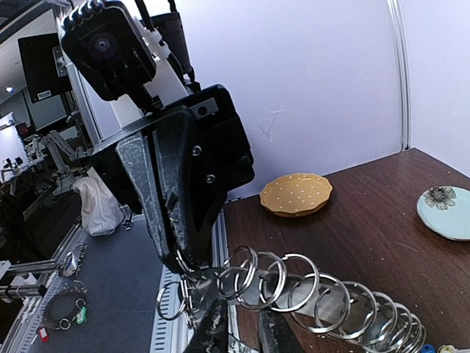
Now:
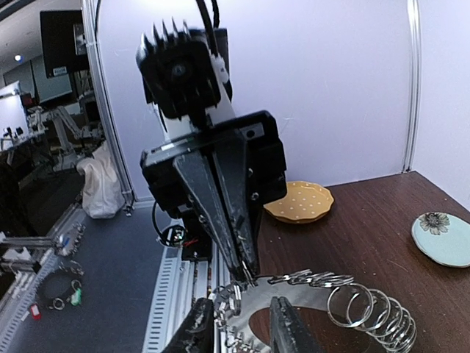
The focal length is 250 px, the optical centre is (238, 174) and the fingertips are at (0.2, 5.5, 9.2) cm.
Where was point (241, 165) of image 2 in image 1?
[180, 139]
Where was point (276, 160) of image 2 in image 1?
[236, 138]
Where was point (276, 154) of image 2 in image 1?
[234, 131]
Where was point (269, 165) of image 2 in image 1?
[228, 143]
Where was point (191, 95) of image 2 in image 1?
[121, 71]
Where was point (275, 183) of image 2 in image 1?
[238, 164]
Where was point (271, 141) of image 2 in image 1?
[227, 116]
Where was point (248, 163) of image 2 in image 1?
[194, 139]
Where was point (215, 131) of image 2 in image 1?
[162, 111]
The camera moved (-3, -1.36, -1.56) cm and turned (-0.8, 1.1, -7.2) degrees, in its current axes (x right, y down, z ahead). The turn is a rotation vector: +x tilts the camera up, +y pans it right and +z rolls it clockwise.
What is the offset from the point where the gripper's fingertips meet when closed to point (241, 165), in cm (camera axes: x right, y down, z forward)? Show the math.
Match in image 1: (180, 139)
Lens distortion: small
With the camera's turn undone = (180, 139) rotated by (0.8, -1.1, 7.2) degrees = (180, 128)
Parallax in x = 180 − 241 = -61 px
Pixels from centre = 180 − 238 = -58 px
Depth = (focal length × move right − pixels from centre × move ahead) / parallax = (250 × (-3) − (-58) × (-1.56)) / (-61) = (-750 − 90.48) / (-61) = -840.48 / (-61) = 13.8 cm
Right of the camera = (x − centre x) × depth / focal length = (241 − 238) × 13.8 / 250 = 0.2 cm
Down from the camera = (y − centre y) × depth / focal length = (165 − 174) × 13.8 / 250 = -0.5 cm
Offset = (right, down, depth) − fingertips = (0.2, -0.5, 13.8) − (0.2, 5.5, 9.2) = (0.0, -6.0, 4.6) cm
If I closed now, would that point be between the fingertips? no
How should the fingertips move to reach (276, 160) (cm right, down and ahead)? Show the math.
Match in image 1: (236, 138)
Lens distortion: small
With the camera's turn undone = (236, 138) rotated by (0.8, -1.1, 7.2) degrees = (236, 134)
Parallax in x = 236 − 276 = -40 px
Pixels from centre = 236 − 238 = -2 px
Depth = (focal length × move right − pixels from centre × move ahead) / parallax = (250 × (-3) − (-2) × (-1.56)) / (-40) = (-750 − 3.12) / (-40) = -753.12 / (-40) = 18.8 cm
Right of the camera = (x − centre x) × depth / focal length = (276 − 238) × 18.8 / 250 = 2.9 cm
Down from the camera = (y − centre y) × depth / focal length = (160 − 174) × 18.8 / 250 = -1.1 cm
Offset = (right, down, depth) − fingertips = (2.9, -1.1, 18.8) − (0.2, 5.5, 9.2) = (2.7, -6.6, 9.6) cm
If I closed now, would that point be between the fingertips? no
